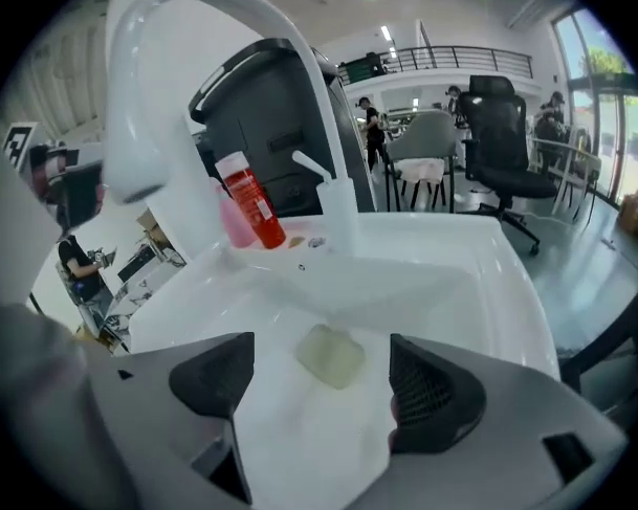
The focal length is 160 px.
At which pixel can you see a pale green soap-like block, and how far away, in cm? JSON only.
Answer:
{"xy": [332, 355], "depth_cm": 26.1}

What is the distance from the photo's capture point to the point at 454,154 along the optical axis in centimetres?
69.4

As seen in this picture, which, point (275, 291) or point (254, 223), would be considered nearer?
point (254, 223)

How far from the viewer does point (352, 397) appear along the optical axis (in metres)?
0.202

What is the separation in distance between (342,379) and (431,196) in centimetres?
173.5

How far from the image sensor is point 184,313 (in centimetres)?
36.0

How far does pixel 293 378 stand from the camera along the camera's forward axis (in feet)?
0.821

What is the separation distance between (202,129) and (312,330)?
0.806 metres

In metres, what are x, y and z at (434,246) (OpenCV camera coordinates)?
(0.172, -0.013, 0.205)

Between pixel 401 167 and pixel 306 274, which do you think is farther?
pixel 401 167

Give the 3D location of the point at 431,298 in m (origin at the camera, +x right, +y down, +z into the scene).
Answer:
(0.162, 0.063, 0.195)

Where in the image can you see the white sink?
(476, 283)

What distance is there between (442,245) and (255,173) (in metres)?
0.574

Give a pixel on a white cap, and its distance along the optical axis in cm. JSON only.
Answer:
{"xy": [233, 164], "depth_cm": 23.7}

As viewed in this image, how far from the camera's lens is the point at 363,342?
265mm

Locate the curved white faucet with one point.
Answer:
(127, 98)

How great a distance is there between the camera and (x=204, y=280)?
398 mm

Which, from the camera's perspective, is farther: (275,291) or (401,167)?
(401,167)

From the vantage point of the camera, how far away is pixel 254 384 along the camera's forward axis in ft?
0.834

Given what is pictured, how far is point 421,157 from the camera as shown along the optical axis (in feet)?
2.484

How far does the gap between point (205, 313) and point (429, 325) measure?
1.780 ft
